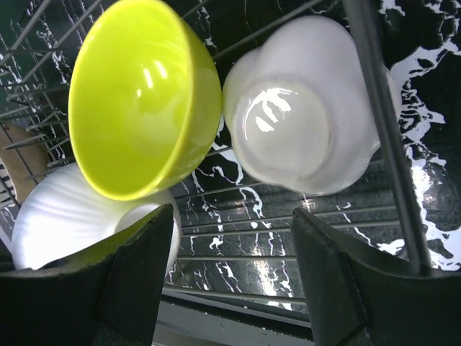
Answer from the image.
Q1. Sideways distance, fingertips to the yellow-green bowl at (x=145, y=97) in inches?
A1. 2.4 inches left

Q2. Along the viewing direction, how far away is the white bowl at (x=65, y=216) in inches?
A2. About 7.5 inches

Q3. At what distance from the camera does the yellow-green bowl at (x=145, y=97) appear in inches?
A3. About 8.0 inches

Q4. Which way is the white bowl at (x=65, y=216) from the gripper, left or right?
A4. Left

